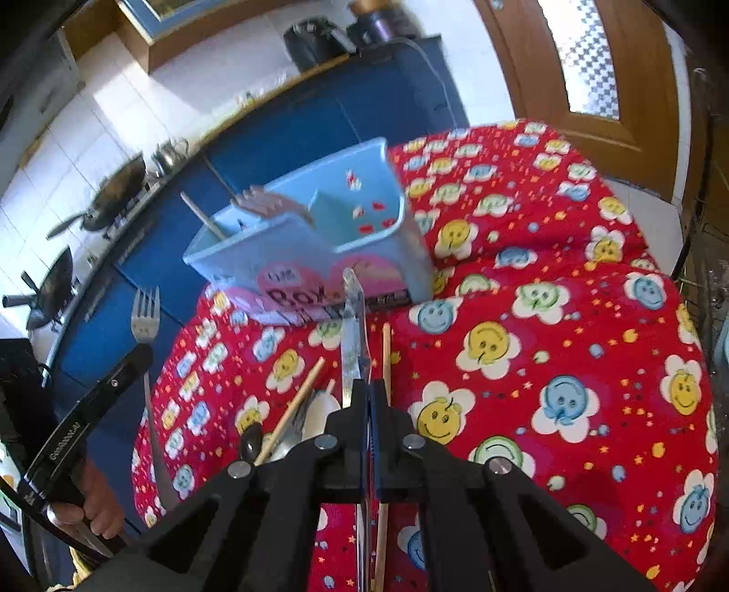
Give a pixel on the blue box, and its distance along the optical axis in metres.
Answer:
(310, 255), 0.177 metres

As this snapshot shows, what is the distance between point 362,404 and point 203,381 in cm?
25.8

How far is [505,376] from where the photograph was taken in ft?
0.47

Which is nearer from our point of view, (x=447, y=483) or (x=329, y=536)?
(x=447, y=483)

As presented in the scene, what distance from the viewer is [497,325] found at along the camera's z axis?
0.537ft

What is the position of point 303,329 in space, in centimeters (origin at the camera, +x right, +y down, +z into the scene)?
(-5.6, 1.2, 24.8)

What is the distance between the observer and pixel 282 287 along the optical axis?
209 millimetres

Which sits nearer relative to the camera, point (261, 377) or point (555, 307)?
point (555, 307)

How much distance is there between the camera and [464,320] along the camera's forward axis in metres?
0.18

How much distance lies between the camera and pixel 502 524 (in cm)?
4.7

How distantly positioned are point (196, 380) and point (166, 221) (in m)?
0.54

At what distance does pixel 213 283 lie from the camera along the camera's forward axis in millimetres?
234

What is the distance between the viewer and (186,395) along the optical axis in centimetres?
27.8

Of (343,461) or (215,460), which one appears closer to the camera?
(343,461)

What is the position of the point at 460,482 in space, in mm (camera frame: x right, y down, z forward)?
(25, 44, 61)

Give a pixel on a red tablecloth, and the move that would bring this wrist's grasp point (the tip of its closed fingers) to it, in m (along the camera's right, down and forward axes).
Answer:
[569, 292], offset (0.134, -0.053, 0.019)

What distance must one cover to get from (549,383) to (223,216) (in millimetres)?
299

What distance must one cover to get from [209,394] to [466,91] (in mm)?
1626

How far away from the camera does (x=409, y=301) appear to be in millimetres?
212

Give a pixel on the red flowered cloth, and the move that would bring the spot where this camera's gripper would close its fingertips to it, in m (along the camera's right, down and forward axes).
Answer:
[546, 346], offset (0.107, -0.018, 0.011)
